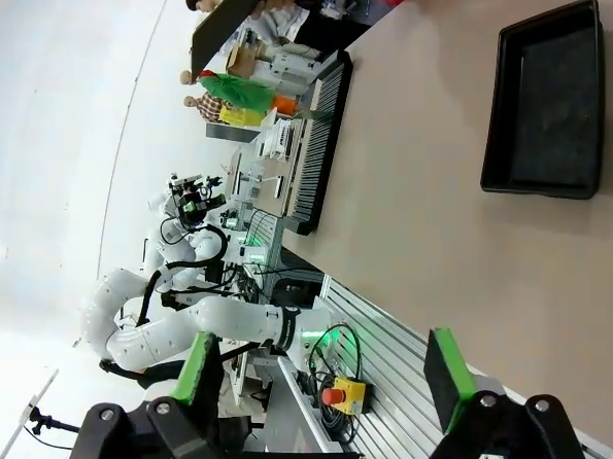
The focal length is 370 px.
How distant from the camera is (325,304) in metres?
1.131

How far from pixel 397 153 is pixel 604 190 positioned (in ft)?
1.255

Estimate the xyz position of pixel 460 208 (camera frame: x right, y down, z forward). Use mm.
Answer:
(184, -26, 418)

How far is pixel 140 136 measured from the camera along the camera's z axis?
15.109ft

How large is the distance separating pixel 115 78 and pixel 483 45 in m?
5.197

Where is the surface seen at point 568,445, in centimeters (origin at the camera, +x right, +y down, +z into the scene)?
(6.6, 5.4, 6.5)

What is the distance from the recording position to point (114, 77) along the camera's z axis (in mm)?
4334

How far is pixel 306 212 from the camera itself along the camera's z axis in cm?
92.8

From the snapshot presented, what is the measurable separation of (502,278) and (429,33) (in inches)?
17.11

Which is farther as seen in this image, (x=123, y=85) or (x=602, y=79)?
(x=123, y=85)

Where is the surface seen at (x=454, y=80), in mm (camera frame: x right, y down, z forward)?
(207, -209, 462)

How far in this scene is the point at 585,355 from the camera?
0.718ft

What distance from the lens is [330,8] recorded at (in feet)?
10.817

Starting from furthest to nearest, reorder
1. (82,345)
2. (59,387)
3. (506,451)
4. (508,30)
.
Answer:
(82,345) → (59,387) → (508,30) → (506,451)

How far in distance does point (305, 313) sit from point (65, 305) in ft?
17.026

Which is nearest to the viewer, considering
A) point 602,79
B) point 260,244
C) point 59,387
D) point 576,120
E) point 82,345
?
point 602,79

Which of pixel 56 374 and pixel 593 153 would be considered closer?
pixel 593 153

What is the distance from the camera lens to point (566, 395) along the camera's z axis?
0.224 m

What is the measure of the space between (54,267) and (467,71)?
5.732 metres

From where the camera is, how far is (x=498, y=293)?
1.091 feet

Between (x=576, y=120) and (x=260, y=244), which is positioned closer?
(x=576, y=120)

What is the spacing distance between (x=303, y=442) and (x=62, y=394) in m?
3.376

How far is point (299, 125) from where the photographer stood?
1.966 metres
